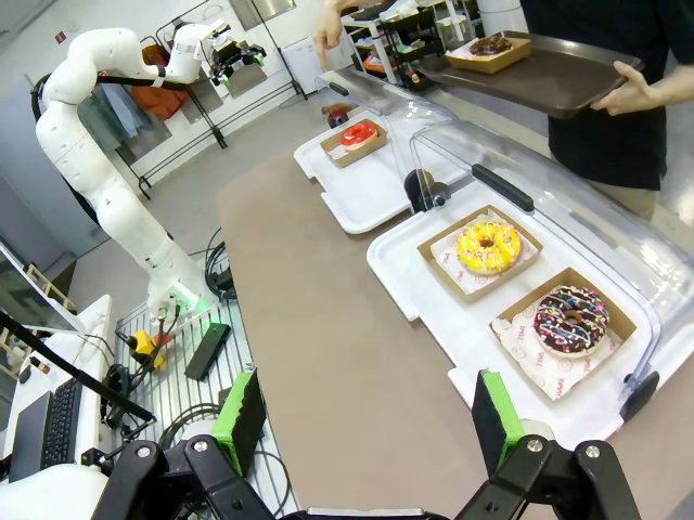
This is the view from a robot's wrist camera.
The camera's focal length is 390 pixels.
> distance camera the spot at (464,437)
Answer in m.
0.413 metres.
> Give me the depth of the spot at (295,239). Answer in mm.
793 millimetres.
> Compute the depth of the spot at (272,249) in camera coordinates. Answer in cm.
80.2 centimetres.
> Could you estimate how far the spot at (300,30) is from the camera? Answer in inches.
132.5 inches.
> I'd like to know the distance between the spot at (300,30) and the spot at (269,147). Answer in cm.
135.1 centimetres.
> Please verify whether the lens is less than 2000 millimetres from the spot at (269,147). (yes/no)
No.
